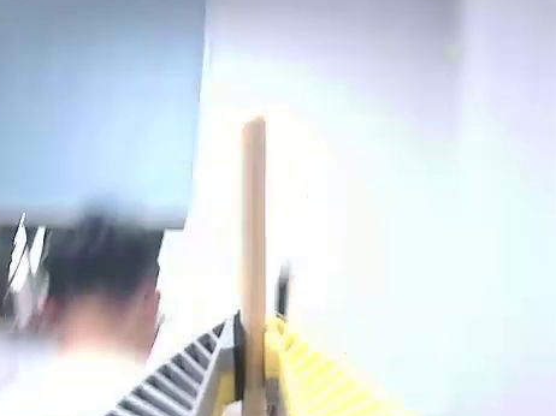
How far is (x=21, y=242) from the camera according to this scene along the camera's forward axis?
2.179 m

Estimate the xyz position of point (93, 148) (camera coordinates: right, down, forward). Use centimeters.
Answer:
(-74.5, -24.0, 222.1)

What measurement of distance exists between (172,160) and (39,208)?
58.7cm

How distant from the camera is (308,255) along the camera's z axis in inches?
78.45

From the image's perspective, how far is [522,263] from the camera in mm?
1711

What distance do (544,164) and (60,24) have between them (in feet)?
6.431

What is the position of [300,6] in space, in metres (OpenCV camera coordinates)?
(0.086, -0.780, 2.161)

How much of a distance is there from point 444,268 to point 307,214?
51.8 centimetres

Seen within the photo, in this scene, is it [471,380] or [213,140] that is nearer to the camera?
[471,380]

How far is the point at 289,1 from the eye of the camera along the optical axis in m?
2.173

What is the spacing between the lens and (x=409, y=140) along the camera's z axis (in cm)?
197.4

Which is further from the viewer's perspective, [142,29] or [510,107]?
[142,29]

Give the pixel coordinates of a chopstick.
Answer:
(255,225)

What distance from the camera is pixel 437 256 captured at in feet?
6.183

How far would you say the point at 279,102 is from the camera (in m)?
2.115

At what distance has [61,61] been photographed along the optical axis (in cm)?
231.3

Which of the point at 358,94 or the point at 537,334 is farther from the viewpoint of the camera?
the point at 358,94

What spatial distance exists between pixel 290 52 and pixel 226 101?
31.0 centimetres
